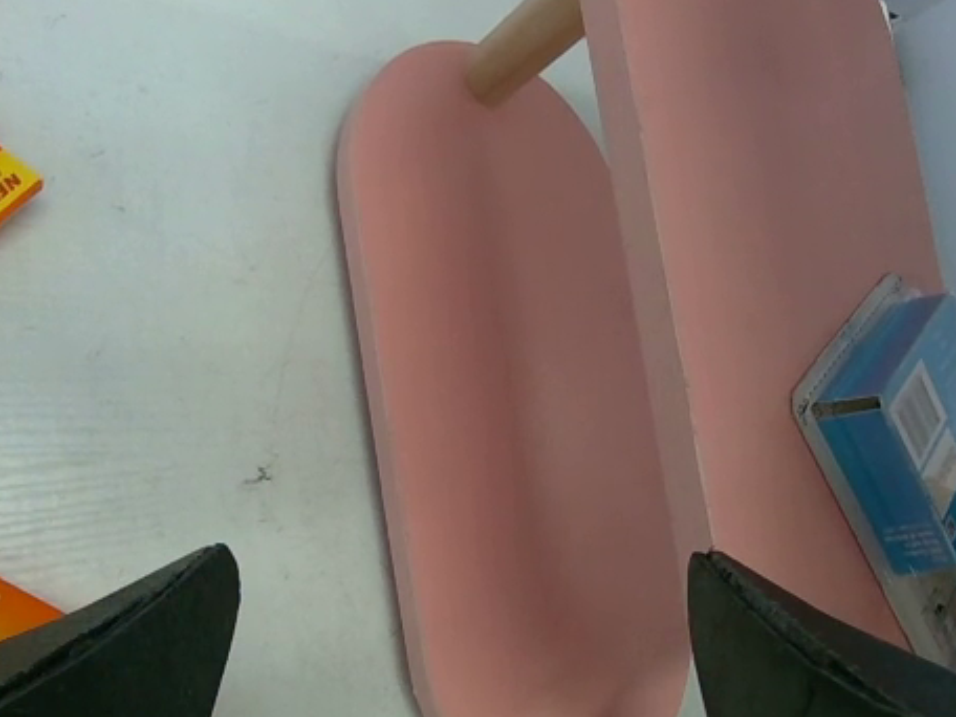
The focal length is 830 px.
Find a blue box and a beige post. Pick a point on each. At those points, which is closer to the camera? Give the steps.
Blue box: at (908, 411), depth ≈ 27.7 cm
Beige post: at (546, 28), depth ≈ 38.1 cm
Compare the depths: 27.7 < 38.1
Closer to the camera: blue box
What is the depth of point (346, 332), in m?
0.395
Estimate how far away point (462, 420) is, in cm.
39.7
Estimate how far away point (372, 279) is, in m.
0.378
